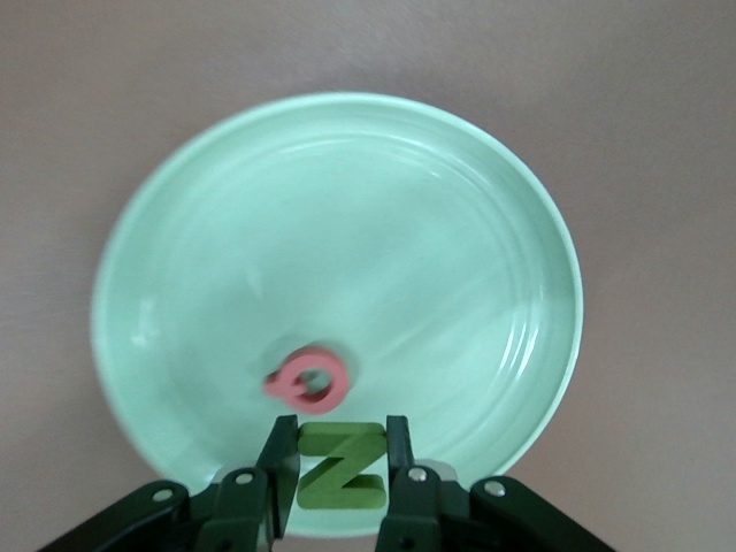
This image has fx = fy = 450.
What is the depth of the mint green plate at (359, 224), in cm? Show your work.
Actual size ≈ 19.0 cm
Edge pixels: (94, 296), (581, 284)
Size in the image = √((581 - 94)² + (296 - 284)²) = 487 px
Depth = focal length · actual size / size in the image = 450 · 19.0 / 487 = 17.6 cm
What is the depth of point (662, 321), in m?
0.223
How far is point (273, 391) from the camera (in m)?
0.204
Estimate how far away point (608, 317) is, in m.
0.220
